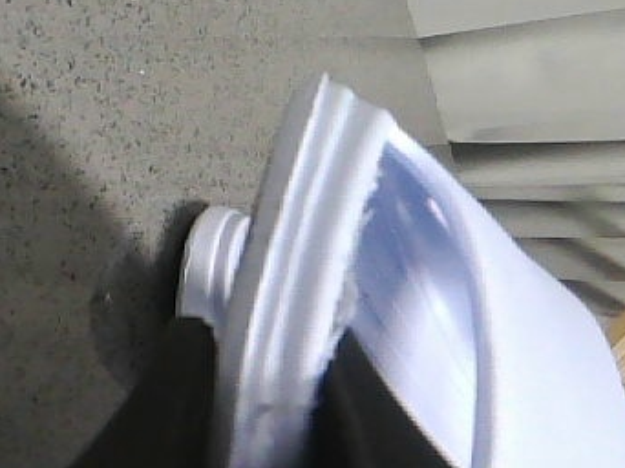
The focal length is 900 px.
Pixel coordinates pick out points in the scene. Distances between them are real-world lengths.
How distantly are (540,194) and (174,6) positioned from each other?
2.529 feet

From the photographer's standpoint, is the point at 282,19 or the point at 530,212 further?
the point at 530,212

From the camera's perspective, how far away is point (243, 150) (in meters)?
0.422

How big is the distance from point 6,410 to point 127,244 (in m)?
0.079

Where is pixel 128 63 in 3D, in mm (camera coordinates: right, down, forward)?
(-67, -62, 320)

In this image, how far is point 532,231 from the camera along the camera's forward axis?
1133mm

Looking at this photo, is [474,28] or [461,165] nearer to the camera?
[474,28]

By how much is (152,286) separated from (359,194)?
0.242 m

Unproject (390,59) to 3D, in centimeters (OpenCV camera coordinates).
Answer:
(6.0, -13.4, 68.9)

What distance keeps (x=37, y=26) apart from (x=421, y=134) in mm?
556

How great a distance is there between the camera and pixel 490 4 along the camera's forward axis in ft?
2.466

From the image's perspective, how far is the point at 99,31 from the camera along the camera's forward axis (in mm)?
302

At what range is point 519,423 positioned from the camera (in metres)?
0.141

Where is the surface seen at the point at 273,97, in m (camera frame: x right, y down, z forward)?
(-0.020, -0.070, 0.458)

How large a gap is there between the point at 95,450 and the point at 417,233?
77 mm

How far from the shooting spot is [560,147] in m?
0.965

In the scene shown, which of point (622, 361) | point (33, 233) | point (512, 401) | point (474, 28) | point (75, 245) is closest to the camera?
point (512, 401)

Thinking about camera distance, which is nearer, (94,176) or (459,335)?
(459,335)

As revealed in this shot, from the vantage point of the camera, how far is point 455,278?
0.149 metres

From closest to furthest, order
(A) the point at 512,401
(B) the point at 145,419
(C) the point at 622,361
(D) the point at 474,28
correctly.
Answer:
(B) the point at 145,419, (A) the point at 512,401, (D) the point at 474,28, (C) the point at 622,361

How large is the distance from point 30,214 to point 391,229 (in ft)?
0.512

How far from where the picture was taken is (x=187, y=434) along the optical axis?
8.7 cm

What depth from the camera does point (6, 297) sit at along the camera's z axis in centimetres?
26.0
